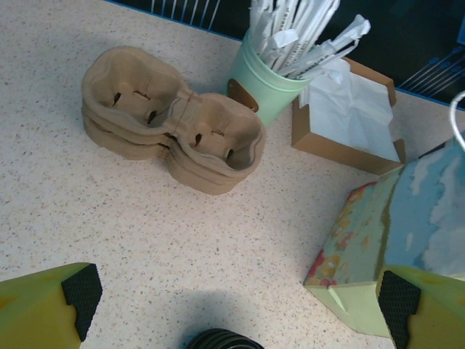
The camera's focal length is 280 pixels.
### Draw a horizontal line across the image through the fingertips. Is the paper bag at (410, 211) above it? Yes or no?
Yes.

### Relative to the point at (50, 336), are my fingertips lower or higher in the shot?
Higher.

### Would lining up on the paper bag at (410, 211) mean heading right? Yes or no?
Yes.

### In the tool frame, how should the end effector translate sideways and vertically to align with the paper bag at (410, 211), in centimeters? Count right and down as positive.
[20, 11]

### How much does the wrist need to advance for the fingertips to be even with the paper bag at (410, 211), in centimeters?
20

